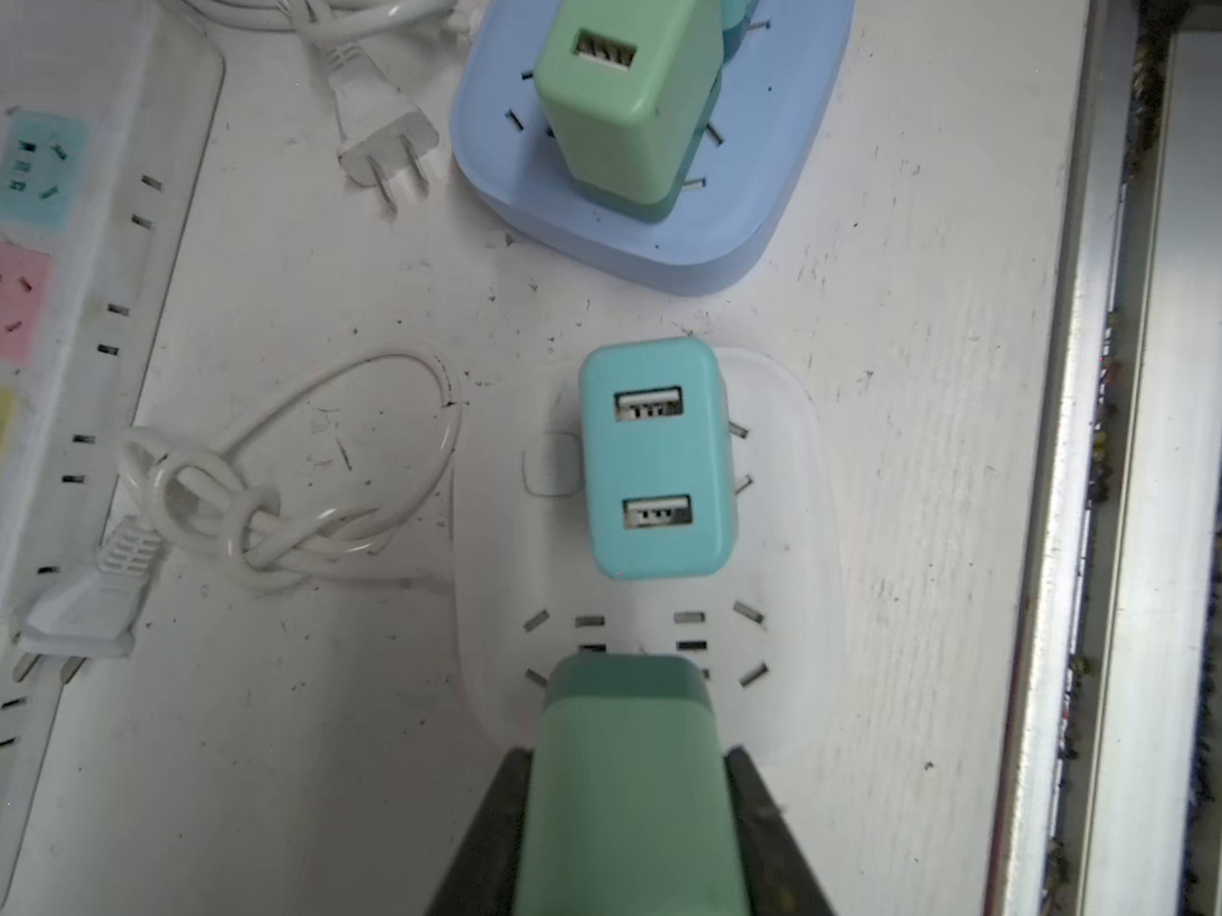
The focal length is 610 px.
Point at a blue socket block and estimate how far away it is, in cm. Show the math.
Pixel: (655, 418)
Edge pixels: (584, 465), (730, 453)
Apparent size = √((730 − 584)² + (465 − 453)²) = 146 px
True size ≈ 2.6 cm
Distance = focal length × true size / apparent size = 610 × 2.6 / 146 = 10.9 cm
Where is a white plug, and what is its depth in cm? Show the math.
Pixel: (390, 134)
Edge pixels: (339, 156), (403, 95)
Apparent size = √((403 − 339)² + (156 − 95)²) = 88 px
True size ≈ 2.7 cm
Distance = focal length × true size / apparent size = 610 × 2.7 / 88 = 18.7 cm
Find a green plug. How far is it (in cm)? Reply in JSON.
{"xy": [624, 74], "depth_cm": 11.4}
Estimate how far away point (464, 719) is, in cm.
18.7
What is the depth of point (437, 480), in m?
0.195
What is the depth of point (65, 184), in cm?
19.5
